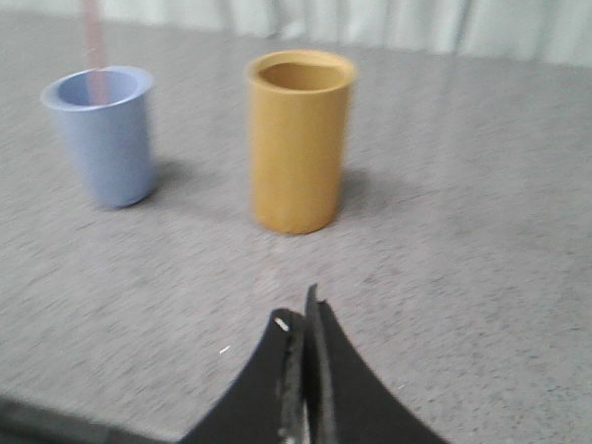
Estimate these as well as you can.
Which of these is closer to the viewer: the surface at <495, 197> or the surface at <79, 149>?
surface at <79, 149>
Out of the surface at <499, 431> and the surface at <68, 288>, which one is the farther away?
surface at <68, 288>
Order the surface at <168, 190> and the surface at <203, 399> by distance to the camera: which is closest?
surface at <203, 399>
Depth to the surface at <245, 44>, please. Answer in millimeters.
773
need distance the surface at <499, 431> to the surface at <495, 197>
Answer in millimeters.
238
Let me check the distance from the surface at <68, 288> to the surface at <168, 190>. Answer in millimeters.
136
Estimate the distance that separates the surface at <245, 44> and the surface at <203, 399>. Answer in millimeters.
610
